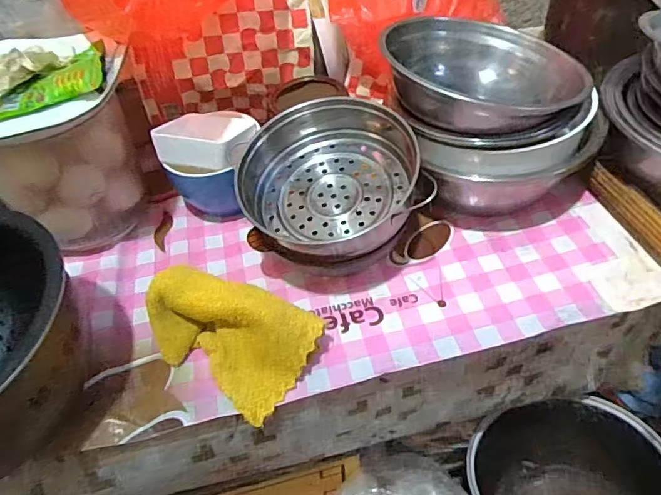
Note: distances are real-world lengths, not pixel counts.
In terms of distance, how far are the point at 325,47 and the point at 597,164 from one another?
345 mm

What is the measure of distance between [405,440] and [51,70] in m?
0.639

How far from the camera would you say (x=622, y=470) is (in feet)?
2.261

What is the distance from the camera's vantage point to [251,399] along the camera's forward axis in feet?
1.390

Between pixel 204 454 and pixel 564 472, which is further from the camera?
pixel 564 472

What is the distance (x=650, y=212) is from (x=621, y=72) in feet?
0.491

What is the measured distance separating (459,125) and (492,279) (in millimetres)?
153

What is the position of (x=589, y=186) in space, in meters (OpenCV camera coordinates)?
(0.283, -0.067, 0.534)

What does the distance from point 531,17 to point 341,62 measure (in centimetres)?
48.1

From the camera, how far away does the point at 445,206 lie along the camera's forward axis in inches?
21.30

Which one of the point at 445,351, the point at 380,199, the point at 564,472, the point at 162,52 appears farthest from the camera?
the point at 564,472

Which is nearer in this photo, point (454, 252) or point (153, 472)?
point (153, 472)

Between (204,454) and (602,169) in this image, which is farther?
(602,169)

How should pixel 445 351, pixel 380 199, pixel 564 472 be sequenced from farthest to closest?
1. pixel 564 472
2. pixel 380 199
3. pixel 445 351

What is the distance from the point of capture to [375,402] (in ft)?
1.565

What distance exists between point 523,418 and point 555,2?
0.603 metres

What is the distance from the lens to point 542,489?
2.338ft

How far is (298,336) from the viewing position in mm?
414

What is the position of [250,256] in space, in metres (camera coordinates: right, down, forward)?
(-0.089, 0.010, 0.540)

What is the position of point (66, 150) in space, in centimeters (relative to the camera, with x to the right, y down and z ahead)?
(-26.2, -9.7, 48.4)

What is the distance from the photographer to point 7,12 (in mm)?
566

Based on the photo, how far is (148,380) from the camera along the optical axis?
1.474ft

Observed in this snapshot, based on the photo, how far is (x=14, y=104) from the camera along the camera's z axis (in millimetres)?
476
